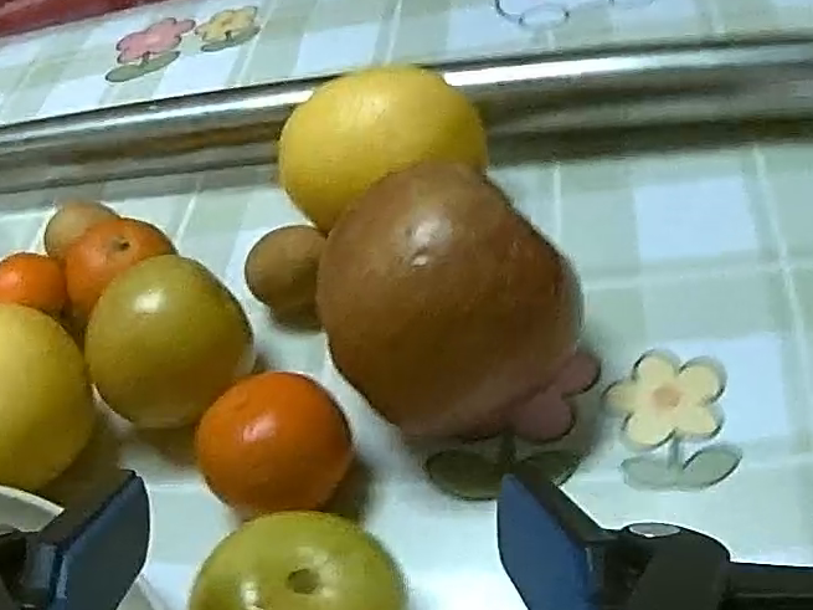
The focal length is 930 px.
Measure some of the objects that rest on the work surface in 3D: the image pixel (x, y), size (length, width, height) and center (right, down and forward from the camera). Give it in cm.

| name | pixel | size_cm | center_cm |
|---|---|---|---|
| large brown round fruit | [437, 301] | [5.4, 4.4, 5.8] | [1.1, 0.7, 21.9] |

